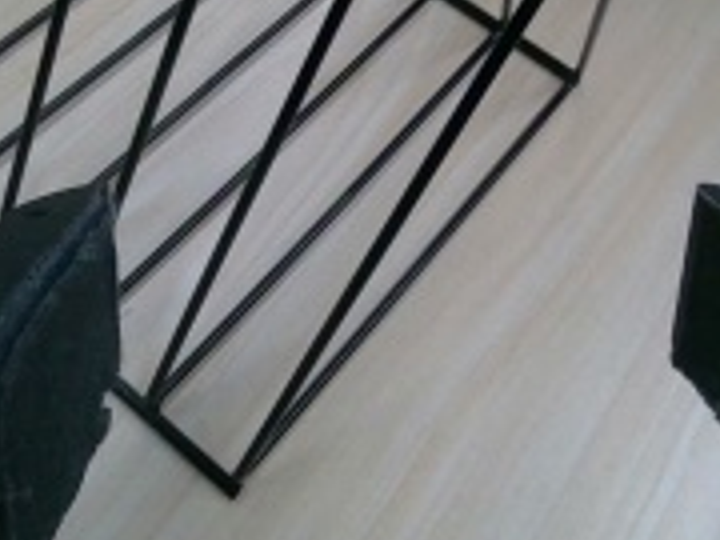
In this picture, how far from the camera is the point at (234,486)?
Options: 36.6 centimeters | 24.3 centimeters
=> 24.3 centimeters
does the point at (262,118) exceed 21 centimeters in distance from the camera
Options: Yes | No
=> Yes
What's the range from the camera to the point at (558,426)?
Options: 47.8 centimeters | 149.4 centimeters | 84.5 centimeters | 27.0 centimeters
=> 27.0 centimeters
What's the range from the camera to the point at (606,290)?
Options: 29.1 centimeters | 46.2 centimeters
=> 29.1 centimeters
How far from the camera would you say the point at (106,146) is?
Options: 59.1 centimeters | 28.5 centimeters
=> 28.5 centimeters
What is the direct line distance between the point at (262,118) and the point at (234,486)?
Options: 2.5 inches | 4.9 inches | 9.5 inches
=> 4.9 inches
